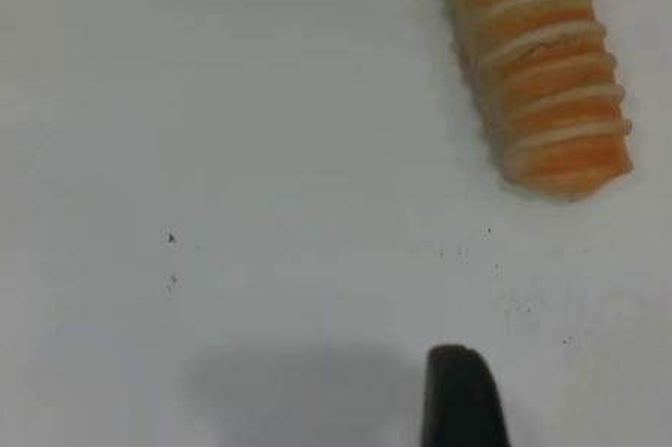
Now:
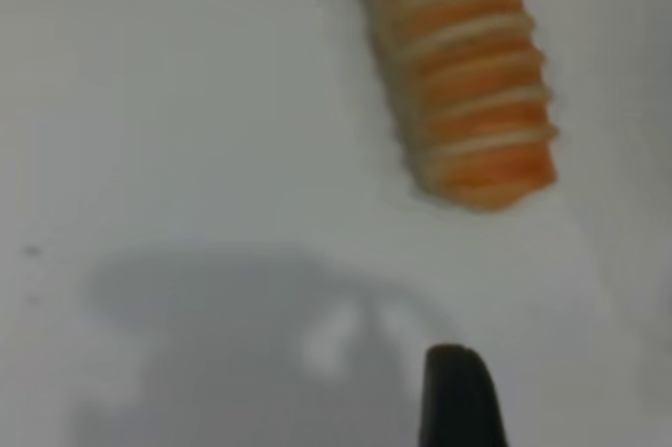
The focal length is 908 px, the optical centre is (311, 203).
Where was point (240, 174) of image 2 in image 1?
[342, 174]
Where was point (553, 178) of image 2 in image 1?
[630, 168]
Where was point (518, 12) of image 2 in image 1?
[588, 19]
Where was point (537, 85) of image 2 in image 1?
[609, 83]
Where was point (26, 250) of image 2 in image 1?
[161, 243]
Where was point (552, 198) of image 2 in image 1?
[633, 187]
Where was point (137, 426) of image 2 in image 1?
[258, 394]
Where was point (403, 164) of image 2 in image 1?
[489, 160]
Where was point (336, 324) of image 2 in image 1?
[432, 304]
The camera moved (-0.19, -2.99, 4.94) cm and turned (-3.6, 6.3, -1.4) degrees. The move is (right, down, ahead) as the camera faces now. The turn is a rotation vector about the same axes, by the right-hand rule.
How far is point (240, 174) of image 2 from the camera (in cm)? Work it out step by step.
Match in image 1: (342, 174)
Lens distortion: small
Without the rotation = (342, 174) rotated by (3.6, -6.3, 1.4) degrees = (243, 116)
Disparity in y = 116 - 174 = -58 px
Pixels from centre = 116 - 203 = -87 px
Depth = (focal length * move down - pixels from centre * move ahead) / disparity = (908 * (-2.99) - (-87) * 4.94) / (-58) = (-2714.92 - (-429.78)) / (-58) = -2285.14 / (-58) = 39.4 cm
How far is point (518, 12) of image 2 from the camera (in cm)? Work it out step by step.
Match in image 1: (588, 19)
Lens distortion: small
Without the rotation = (588, 19) rotated by (3.6, -6.3, 1.4) degrees = (490, -30)
Disparity in y = -30 - 12 = -42 px
Pixels from centre = -30 - 203 = -233 px
Depth = (focal length * move down - pixels from centre * move ahead) / disparity = (908 * (-2.99) - (-233) * 4.94) / (-42) = (-2714.92 - (-1151.02)) / (-42) = -1563.9 / (-42) = 37.2 cm
